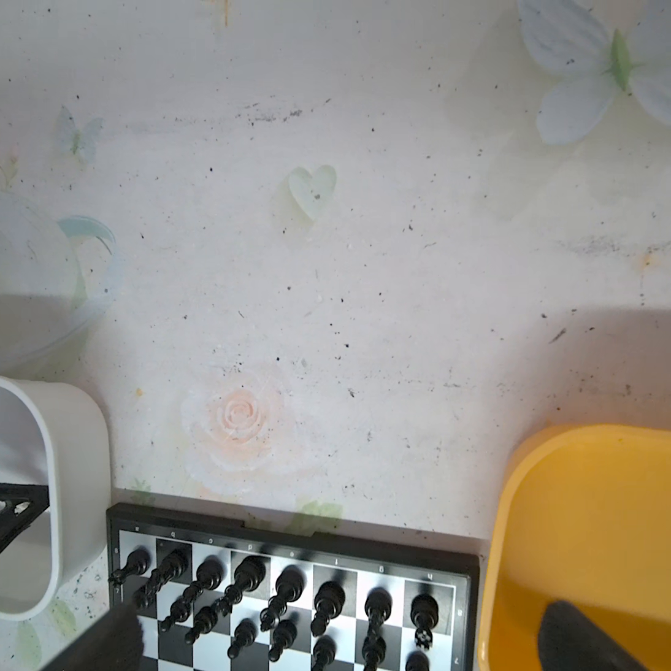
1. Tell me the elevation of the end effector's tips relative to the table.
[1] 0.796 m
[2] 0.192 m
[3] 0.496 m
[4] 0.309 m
[2] 0.192 m
